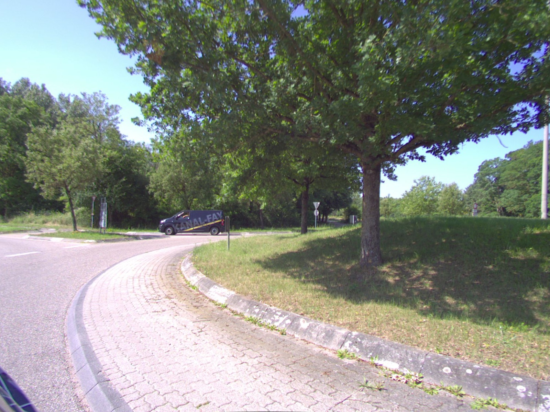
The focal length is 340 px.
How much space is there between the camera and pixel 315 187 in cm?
1604

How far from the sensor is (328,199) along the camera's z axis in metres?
59.0

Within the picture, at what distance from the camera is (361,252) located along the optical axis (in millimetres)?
8081

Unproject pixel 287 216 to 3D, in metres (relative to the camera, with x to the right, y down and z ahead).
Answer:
(1.38, 1.19, 38.42)

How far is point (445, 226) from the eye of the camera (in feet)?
30.8

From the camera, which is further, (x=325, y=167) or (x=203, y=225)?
(x=203, y=225)

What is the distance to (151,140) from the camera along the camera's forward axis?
35.3 metres

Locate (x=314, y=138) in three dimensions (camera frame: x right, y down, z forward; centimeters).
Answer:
(77, -127, 670)

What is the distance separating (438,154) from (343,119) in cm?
301

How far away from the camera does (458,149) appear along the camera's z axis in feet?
21.7

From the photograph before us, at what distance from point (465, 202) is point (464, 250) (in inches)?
1502

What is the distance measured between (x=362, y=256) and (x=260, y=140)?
11.1 ft

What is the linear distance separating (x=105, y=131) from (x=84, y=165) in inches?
529

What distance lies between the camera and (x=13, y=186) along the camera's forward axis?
130ft

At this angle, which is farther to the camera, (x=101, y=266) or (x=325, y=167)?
(x=325, y=167)

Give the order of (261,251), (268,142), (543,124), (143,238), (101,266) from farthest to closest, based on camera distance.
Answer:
(143,238) > (261,251) > (101,266) > (268,142) > (543,124)

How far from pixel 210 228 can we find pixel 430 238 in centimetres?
1910

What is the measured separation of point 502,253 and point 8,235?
89.9 feet

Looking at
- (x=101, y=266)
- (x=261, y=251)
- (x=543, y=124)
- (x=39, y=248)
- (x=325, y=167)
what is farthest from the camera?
(x=39, y=248)

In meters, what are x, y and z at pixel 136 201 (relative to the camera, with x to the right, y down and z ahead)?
(-13.26, -0.39, 32.65)

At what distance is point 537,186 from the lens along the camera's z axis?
6163 centimetres

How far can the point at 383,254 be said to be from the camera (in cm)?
672

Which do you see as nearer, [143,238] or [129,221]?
[143,238]
